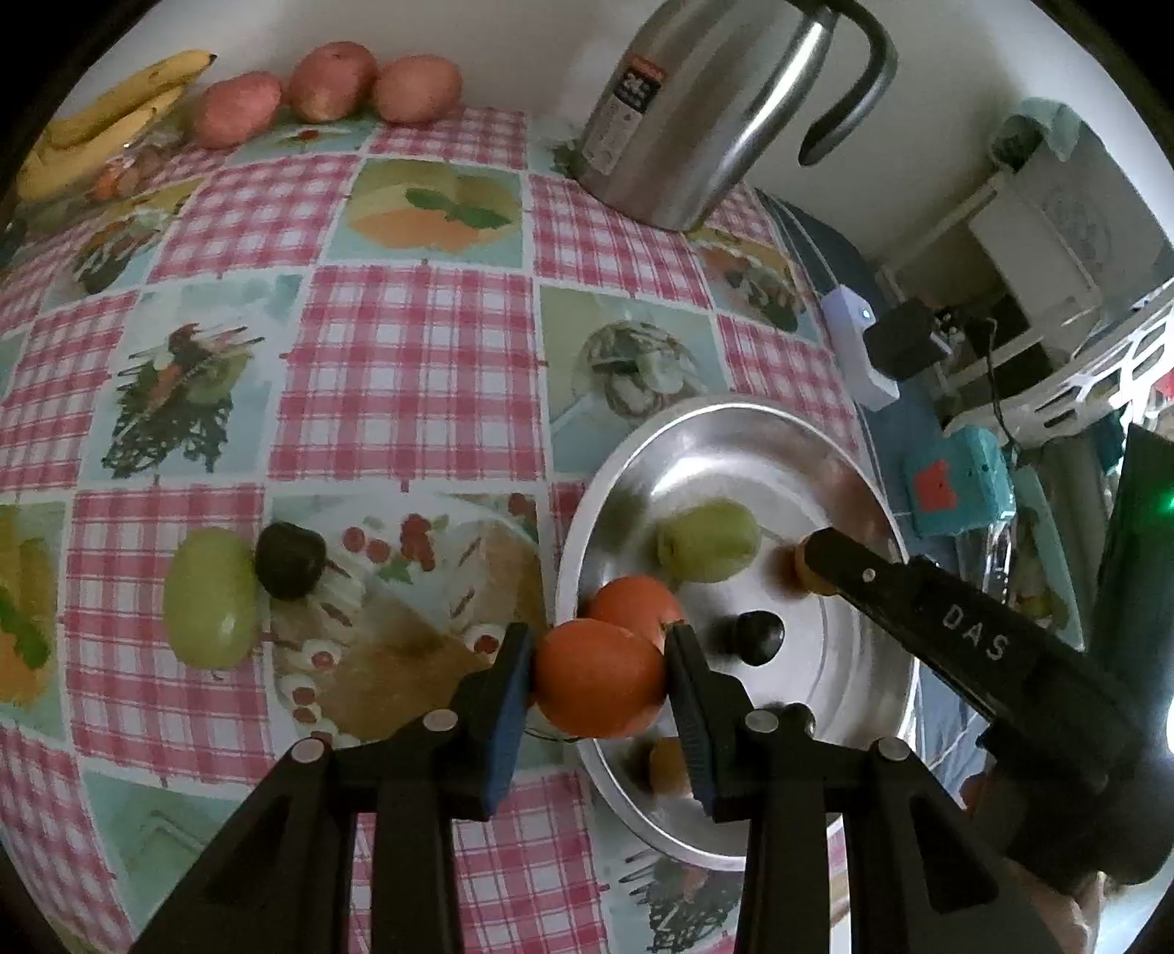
Question: If this photo were rotated 180 degrees, which would then sit nearer the top edge, the steel kettle or the orange at x=596, y=674?
Answer: the orange

Question: If you ran a tape measure from the lens to each object, which of the orange at x=596, y=674 or the steel kettle would give the smaller reading?
Answer: the orange

